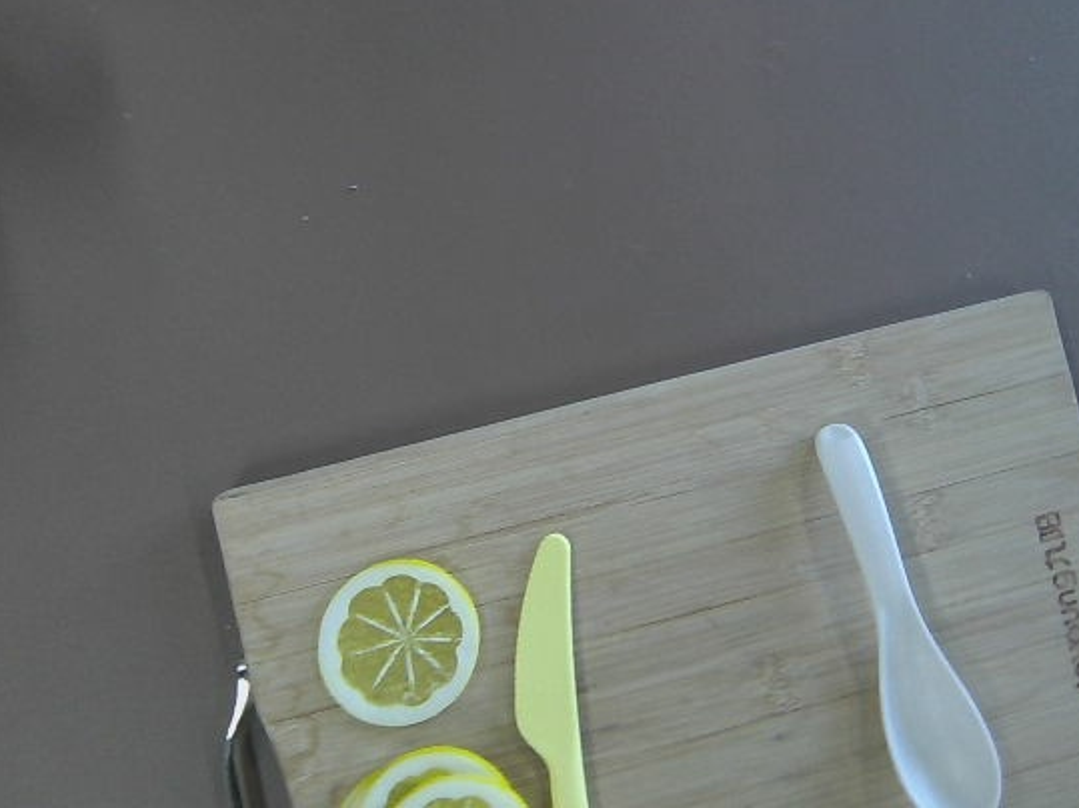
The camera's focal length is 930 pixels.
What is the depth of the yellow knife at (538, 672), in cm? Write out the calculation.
Real size: about 2.1 cm
Edges: (514, 674), (572, 670)
Apparent size = sqrt((572 - 514)^2 + (674 - 670)^2) = 58 px
Distance from the camera = focal length * real size / apparent size = 930 * 2.1 / 58 = 33.7 cm
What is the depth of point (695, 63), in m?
0.380
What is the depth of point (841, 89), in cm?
38.3
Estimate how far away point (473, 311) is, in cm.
36.7
